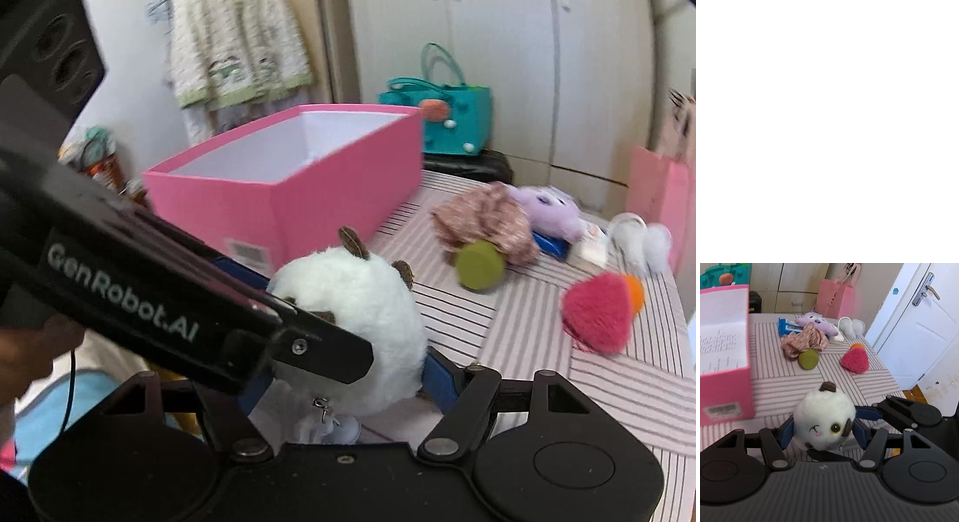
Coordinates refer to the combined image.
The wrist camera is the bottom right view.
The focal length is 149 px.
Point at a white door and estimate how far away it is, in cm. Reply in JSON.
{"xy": [926, 328], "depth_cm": 73.4}
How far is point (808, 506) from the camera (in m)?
0.04
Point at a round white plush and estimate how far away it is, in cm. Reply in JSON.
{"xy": [824, 420], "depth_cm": 13.2}
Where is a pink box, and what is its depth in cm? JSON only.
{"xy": [707, 390], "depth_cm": 11.8}
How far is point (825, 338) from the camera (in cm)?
28.3
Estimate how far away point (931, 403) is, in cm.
123.9
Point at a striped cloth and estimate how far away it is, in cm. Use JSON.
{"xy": [785, 384], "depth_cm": 26.3}
